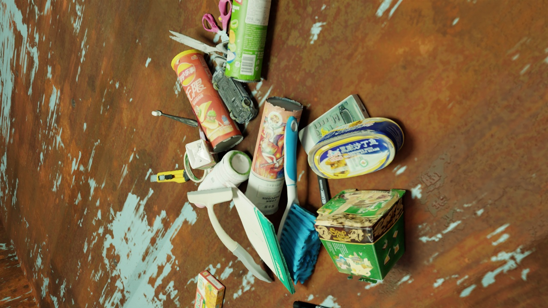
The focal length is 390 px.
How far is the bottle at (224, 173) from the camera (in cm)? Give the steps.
Edge pixels: (237, 150), (201, 190)
Physical size across the line of sight: about 11.9 cm
Size in pixels = sqrt((237 - 201)^2 + (190 - 150)^2) = 54 px
Distance from the camera = focal length * physical size / size in pixels = 390 * 11.9 / 54 = 85.9 cm
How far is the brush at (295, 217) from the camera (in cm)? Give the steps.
Edge pixels: (285, 126), (311, 274)
Physical size across the line of sight: about 26.8 cm
Size in pixels = sqrt((311 - 285)^2 + (274 - 126)^2) = 150 px
Distance from the camera = focal length * physical size / size in pixels = 390 * 26.8 / 150 = 69.7 cm
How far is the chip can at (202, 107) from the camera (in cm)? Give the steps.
Edge pixels: (184, 51), (229, 149)
Physical size across the line of sight: about 22.7 cm
Size in pixels = sqrt((229 - 184)^2 + (149 - 51)^2) = 108 px
Distance from the camera = focal length * physical size / size in pixels = 390 * 22.7 / 108 = 82.0 cm
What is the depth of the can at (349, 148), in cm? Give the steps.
Edge pixels: (308, 162), (404, 135)
Physical size across the line of sight: about 15.4 cm
Size in pixels = sqrt((404 - 308)^2 + (162 - 135)^2) = 100 px
Distance from the camera = focal length * physical size / size in pixels = 390 * 15.4 / 100 = 60.1 cm
